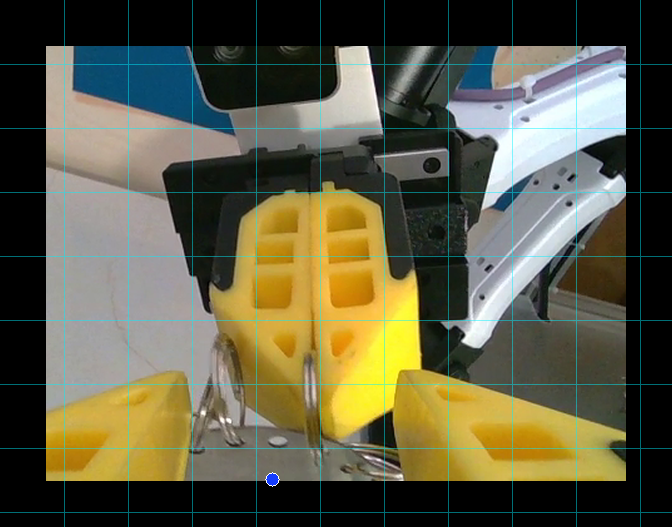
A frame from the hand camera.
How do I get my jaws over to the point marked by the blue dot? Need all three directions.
4 mm to the left, 18 mm down, 5 mm back
